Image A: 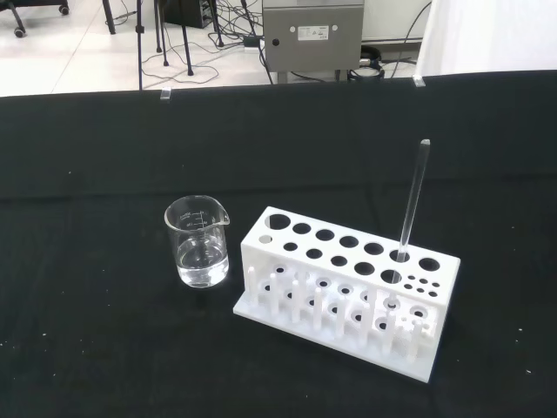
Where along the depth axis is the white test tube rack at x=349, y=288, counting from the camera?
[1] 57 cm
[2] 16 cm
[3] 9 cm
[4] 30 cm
1
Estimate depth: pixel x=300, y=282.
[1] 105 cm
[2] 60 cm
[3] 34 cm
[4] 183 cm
2
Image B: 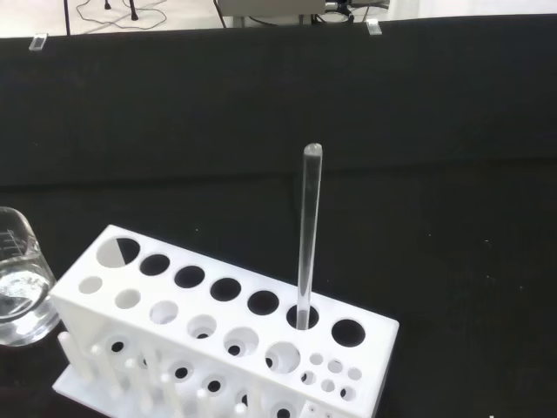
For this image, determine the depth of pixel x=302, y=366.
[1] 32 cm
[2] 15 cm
1
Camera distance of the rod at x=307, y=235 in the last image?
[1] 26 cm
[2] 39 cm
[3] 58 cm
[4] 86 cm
1
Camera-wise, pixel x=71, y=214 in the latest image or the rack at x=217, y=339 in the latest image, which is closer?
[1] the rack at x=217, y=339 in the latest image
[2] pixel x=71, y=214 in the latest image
1
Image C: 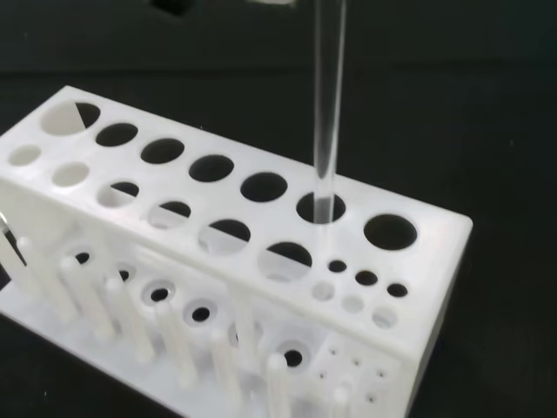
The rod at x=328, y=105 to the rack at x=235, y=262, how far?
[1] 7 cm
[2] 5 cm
1
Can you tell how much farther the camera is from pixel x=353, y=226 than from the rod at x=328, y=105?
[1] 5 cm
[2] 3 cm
1
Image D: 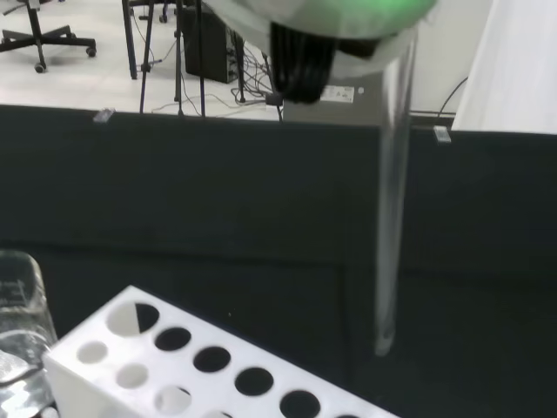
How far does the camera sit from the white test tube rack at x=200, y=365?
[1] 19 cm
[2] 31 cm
2
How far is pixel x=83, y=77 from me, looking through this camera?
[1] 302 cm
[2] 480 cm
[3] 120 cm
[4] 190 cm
1
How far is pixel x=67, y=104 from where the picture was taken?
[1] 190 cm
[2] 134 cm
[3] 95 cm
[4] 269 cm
4
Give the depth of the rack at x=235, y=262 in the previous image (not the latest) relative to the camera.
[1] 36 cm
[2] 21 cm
2
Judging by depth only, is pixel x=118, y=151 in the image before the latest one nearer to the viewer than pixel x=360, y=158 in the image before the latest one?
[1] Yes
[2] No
1
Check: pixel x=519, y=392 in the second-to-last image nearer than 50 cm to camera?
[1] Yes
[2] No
1
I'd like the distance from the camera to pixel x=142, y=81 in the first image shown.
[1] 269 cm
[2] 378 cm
1
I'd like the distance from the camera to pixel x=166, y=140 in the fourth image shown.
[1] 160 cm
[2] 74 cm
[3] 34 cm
2
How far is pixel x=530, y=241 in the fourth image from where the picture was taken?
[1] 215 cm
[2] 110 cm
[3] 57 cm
3
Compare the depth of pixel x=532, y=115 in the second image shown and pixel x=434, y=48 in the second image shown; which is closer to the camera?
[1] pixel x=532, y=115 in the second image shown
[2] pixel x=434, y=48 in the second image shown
1
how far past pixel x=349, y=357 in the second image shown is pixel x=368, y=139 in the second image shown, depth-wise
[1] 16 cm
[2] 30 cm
2
